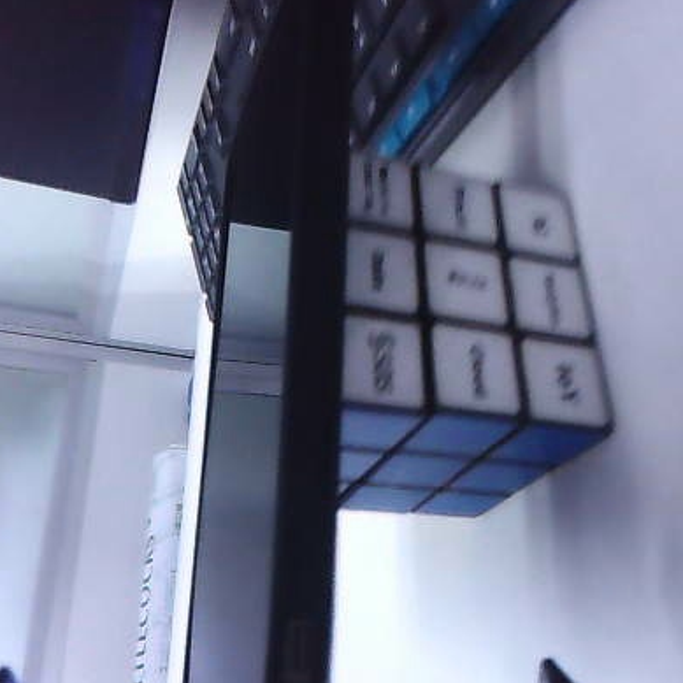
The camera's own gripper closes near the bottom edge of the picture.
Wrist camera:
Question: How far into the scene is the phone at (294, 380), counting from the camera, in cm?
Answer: Maybe 11 cm.

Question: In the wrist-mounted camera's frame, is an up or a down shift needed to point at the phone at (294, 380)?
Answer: Up.

